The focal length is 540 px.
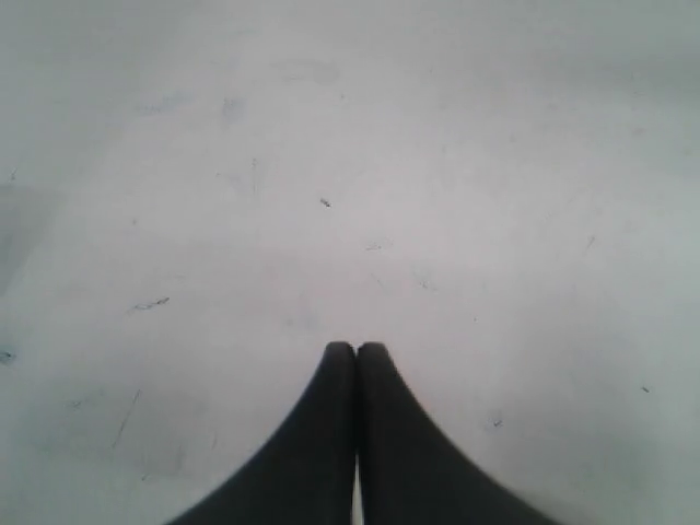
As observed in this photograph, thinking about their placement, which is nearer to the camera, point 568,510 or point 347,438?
point 347,438

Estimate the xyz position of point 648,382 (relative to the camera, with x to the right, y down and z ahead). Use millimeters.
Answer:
(131, 63, 237)

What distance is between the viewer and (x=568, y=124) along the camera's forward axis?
0.353m

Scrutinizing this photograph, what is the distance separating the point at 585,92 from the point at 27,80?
16.11 inches

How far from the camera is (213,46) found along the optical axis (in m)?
0.436

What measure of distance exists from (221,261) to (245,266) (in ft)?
0.046

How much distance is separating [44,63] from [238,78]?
0.161m

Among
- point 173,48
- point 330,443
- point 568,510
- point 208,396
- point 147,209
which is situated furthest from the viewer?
point 173,48

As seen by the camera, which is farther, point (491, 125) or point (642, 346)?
point (491, 125)

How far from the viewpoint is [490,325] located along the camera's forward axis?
259 millimetres

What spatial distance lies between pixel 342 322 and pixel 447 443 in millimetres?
185

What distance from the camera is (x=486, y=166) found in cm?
33.0

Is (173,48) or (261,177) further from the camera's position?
(173,48)

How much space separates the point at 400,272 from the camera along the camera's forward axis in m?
0.281

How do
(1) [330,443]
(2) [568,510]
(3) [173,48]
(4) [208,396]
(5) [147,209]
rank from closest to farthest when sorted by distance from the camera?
(1) [330,443], (2) [568,510], (4) [208,396], (5) [147,209], (3) [173,48]

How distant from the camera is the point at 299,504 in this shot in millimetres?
62

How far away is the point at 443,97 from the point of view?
377 mm

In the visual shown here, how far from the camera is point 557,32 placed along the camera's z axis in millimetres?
426

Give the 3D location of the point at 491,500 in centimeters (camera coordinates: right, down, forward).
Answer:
(1.7, 3.1, 6.4)

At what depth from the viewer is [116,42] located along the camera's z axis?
44.6 centimetres

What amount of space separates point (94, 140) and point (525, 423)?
31.4 centimetres

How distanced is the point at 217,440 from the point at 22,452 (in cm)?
8.1

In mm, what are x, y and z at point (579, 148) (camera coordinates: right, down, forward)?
(144, -56, 337)
